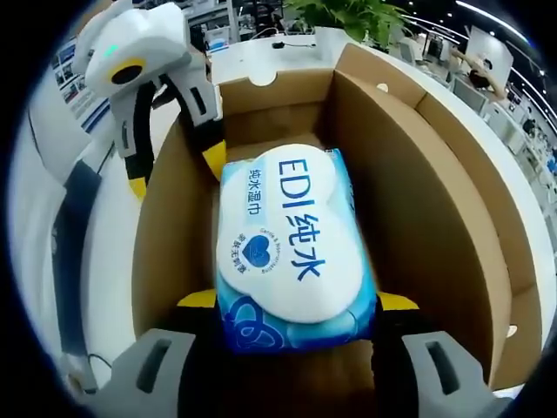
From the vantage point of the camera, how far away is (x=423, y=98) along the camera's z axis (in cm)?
17.8

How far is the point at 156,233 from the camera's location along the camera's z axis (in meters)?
0.079

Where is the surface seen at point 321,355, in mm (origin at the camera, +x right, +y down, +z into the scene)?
(23, 106, 104)

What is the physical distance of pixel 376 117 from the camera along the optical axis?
0.110 meters

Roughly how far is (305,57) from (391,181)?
2.049ft

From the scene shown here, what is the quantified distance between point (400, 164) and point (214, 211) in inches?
6.28

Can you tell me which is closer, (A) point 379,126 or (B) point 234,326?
(B) point 234,326

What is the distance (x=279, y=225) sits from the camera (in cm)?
9.6

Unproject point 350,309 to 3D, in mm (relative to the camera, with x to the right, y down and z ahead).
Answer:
(29, 48, 79)

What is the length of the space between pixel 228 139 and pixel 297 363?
233mm

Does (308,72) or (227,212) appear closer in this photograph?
(227,212)

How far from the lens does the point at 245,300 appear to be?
0.083 m

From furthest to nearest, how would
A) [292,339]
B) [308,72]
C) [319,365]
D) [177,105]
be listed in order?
[177,105], [308,72], [319,365], [292,339]

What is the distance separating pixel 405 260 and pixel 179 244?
0.486 ft

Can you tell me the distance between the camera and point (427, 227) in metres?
0.083

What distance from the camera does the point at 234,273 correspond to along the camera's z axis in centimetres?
8.6

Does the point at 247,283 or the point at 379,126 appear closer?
the point at 247,283

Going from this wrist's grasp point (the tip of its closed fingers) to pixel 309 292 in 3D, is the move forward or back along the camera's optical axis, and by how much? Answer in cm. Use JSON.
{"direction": "back", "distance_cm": 4.9}

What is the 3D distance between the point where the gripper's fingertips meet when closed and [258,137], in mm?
170

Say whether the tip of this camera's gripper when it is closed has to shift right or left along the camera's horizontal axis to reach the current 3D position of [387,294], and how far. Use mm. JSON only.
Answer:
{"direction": "right", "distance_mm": 47}

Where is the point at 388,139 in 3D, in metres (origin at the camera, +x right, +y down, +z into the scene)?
(0.066, -0.049, 0.105)

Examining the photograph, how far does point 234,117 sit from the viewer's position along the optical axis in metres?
0.172

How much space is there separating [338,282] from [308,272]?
0.051 ft

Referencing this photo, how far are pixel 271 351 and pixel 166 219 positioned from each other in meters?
0.096

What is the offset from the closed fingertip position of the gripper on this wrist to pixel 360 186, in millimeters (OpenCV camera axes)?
(50, -77, 24)

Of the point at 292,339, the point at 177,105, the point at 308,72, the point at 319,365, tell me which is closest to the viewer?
the point at 292,339

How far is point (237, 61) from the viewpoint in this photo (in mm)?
490
